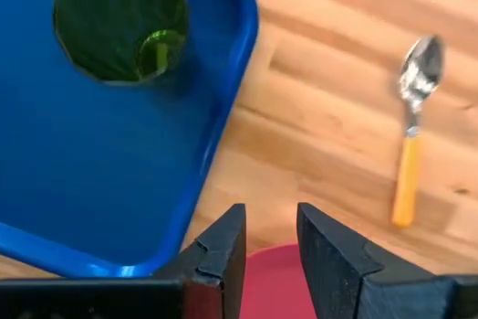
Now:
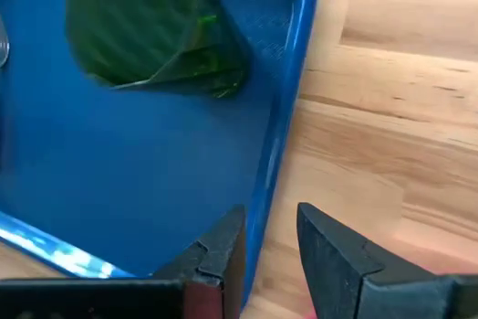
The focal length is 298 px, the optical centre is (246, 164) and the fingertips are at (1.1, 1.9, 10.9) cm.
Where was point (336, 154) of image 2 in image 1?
[253, 152]
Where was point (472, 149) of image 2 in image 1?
[342, 158]
